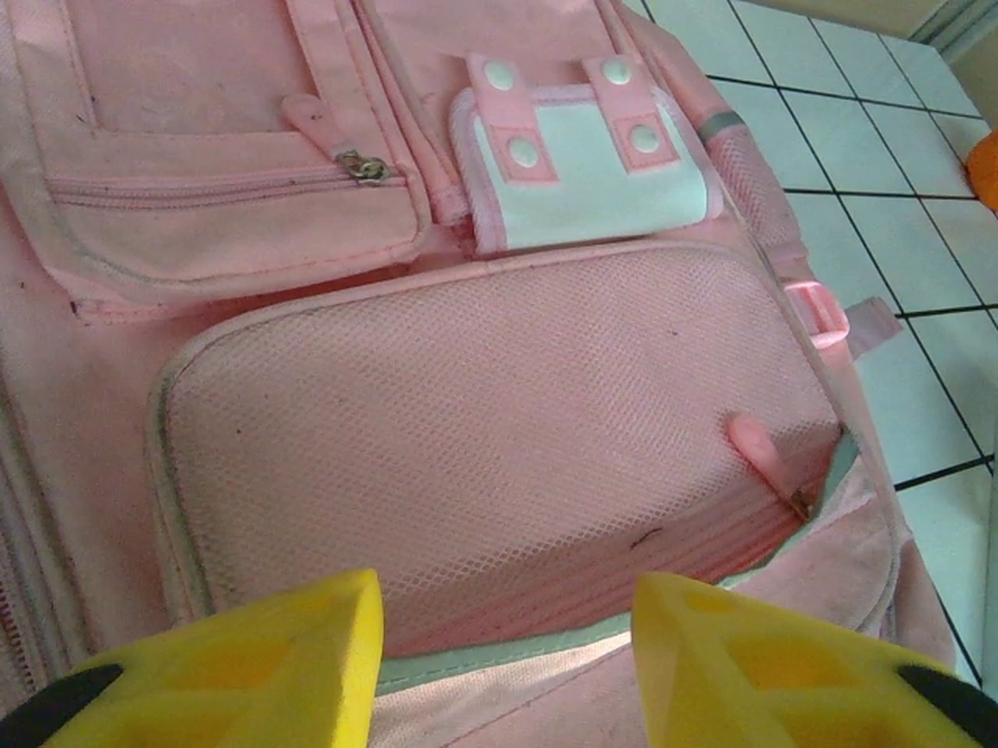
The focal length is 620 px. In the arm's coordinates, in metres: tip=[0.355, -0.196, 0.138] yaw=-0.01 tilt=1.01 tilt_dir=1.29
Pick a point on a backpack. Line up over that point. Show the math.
Backpack: pixel (428, 292)
Going straight down, the gripper lands at: (410, 635)
Offset right in the picture ≈ -0.003 m
Offset up in the picture ≈ 0.088 m
Picture right, in the arm's axes = (cos(yaw), sin(yaw)) = (cos(-0.01), sin(-0.01)) = (1.000, -0.010)
Picture up, in the arm's axes = (-sin(yaw), cos(yaw)) = (0.010, 1.000)
Move = offset right × picture right + offset up × picture up = -0.003 × (1.000, -0.010) + 0.088 × (0.010, 1.000) = (-0.002, 0.088) m
New position = tip + move = (0.355, -0.196) + (-0.002, 0.088) = (0.353, -0.108) m
Length of the move = √((-0.002)² + 0.088²) = 0.088 m
Lined up already (within 0.02 m)? 0.088 ≥ 0.02, so no
